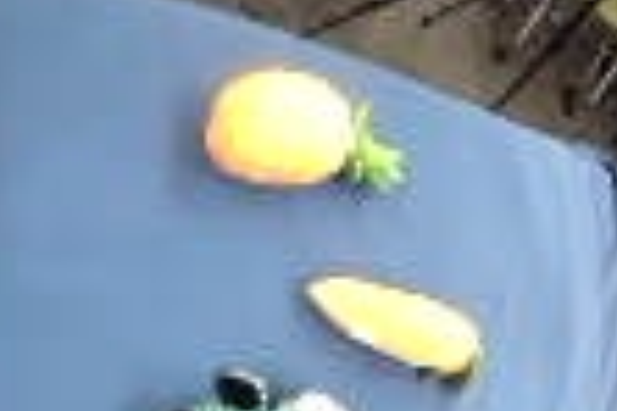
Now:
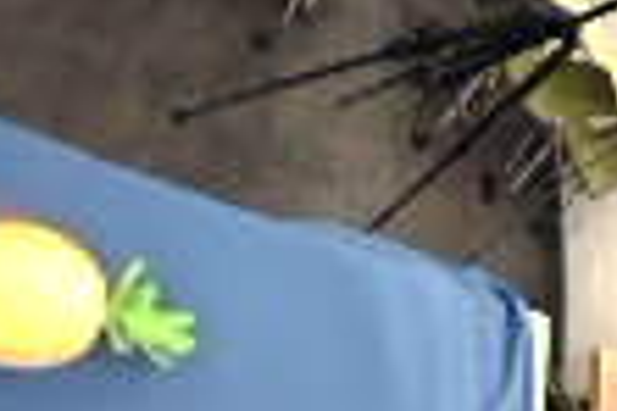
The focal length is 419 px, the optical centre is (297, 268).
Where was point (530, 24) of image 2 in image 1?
out of view
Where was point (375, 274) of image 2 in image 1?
[517, 139]
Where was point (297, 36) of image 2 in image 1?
out of view
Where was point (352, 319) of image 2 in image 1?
[503, 169]
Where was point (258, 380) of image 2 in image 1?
[444, 211]
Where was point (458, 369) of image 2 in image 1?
[582, 224]
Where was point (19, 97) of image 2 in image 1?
hidden
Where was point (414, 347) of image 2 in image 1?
[548, 199]
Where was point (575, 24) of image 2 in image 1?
out of view
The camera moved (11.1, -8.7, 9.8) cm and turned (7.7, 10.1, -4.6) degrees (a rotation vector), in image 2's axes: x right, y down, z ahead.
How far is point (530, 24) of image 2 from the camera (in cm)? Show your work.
Match in image 1: out of view, so can't triangulate
Estimated depth ≈ 58.2 cm
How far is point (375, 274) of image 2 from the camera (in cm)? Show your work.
Match in image 1: (517, 139)
Lens distortion: too large to triangulate
Estimated depth ≈ 44.1 cm
